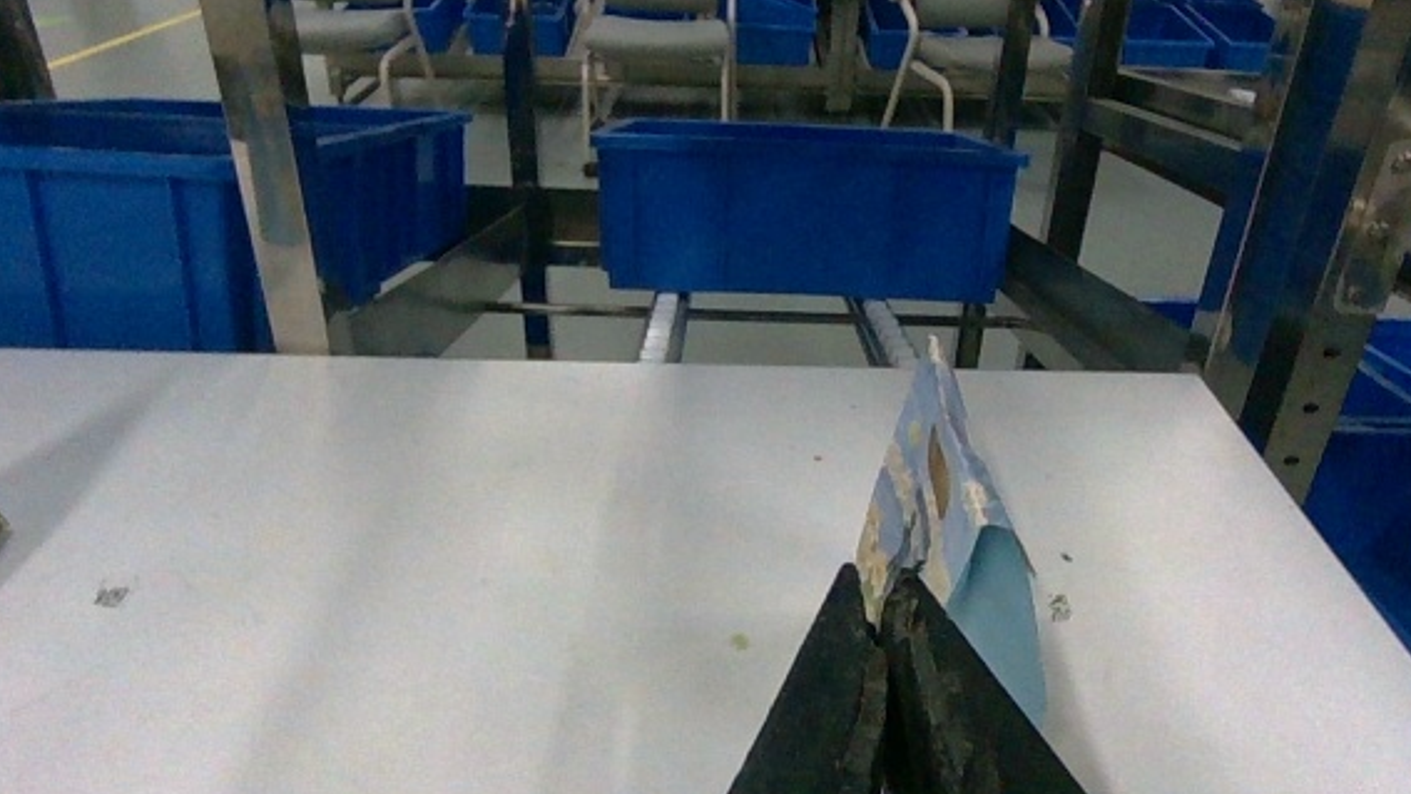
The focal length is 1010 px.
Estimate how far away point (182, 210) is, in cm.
70.3
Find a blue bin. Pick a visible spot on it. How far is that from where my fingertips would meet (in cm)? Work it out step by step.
Where the fingertips would meet: pixel (877, 590), depth ≈ 10.1 cm
Blue bin: pixel (742, 207), depth ≈ 107.3 cm
Forward = object depth − fingertip depth = 107.3 − 10.1 = 97.2 cm
Right of the fingertips ≈ -5.8 cm
Down from the fingertips ≈ -19.0 cm
Straight-line distance = √(forward² + right² + down²) = √(97.2² + (-5.8)² + (-19.0)²) = 99.2 cm
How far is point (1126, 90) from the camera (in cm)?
122.9
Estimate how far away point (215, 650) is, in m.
0.45
